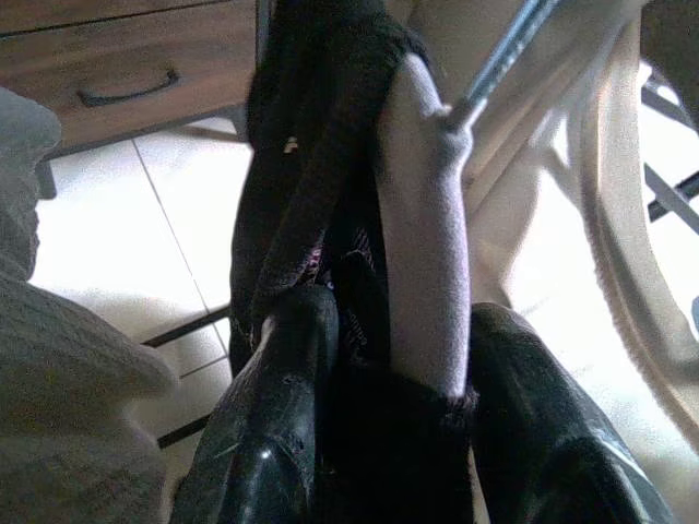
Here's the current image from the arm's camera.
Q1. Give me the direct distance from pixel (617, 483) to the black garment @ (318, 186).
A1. About 62mm.

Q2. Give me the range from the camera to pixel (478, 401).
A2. 71mm.

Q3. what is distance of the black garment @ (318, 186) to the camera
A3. Approximately 79mm.

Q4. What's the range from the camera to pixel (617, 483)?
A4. Close to 56mm.

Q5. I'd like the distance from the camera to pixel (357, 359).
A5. 85mm.

